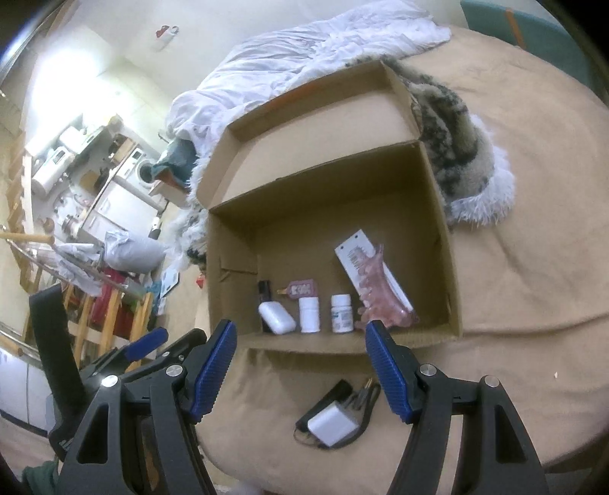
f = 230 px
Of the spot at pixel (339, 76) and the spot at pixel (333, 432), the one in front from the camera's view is the spot at pixel (333, 432).
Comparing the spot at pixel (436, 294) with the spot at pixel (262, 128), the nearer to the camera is the spot at pixel (436, 294).
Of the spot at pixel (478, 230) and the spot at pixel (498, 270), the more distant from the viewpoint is the spot at pixel (478, 230).
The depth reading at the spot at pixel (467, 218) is 9.7 in.
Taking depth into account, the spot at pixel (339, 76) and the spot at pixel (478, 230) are 11.7 in apart.
